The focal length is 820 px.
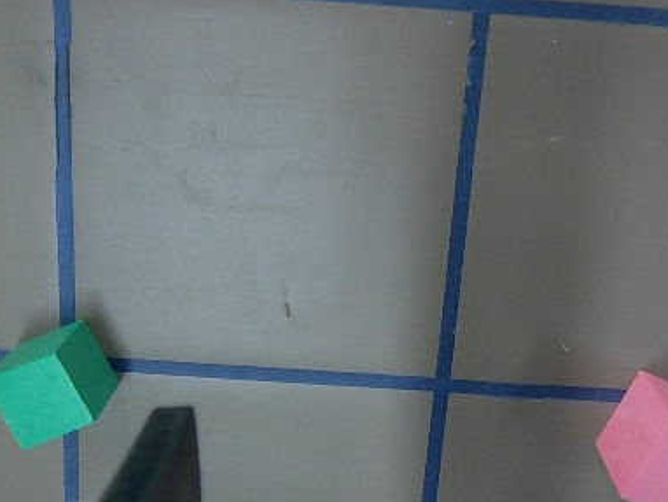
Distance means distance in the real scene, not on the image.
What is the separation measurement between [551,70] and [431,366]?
195 millimetres

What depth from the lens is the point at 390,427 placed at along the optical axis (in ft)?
1.74

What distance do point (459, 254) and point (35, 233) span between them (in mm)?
255

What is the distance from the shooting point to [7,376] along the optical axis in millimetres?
475

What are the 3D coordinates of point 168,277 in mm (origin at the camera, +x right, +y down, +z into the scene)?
(-100, 16, 506)

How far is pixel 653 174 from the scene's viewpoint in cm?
47.5

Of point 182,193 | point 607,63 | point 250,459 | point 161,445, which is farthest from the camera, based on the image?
point 250,459

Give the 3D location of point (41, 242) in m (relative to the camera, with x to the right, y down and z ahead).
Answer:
(-0.176, -0.006, 0.503)

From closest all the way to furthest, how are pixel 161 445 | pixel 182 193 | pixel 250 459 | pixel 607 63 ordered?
pixel 161 445
pixel 607 63
pixel 182 193
pixel 250 459

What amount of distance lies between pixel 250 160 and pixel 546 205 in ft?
0.58

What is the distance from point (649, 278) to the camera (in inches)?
19.44

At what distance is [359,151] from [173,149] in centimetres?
10.8

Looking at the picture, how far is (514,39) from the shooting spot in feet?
1.50

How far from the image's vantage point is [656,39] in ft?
1.49

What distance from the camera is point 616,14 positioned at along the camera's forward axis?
0.45 meters

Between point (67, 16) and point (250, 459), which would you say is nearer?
point (67, 16)

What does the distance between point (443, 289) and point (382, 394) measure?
7.9 centimetres

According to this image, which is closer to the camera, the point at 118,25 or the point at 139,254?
the point at 118,25

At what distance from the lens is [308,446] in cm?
53.5

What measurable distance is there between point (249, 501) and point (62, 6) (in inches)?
12.91

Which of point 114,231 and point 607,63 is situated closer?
point 607,63

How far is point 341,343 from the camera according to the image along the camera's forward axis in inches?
20.24

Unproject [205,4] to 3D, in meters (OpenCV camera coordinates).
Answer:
(-0.072, -0.138, 0.459)
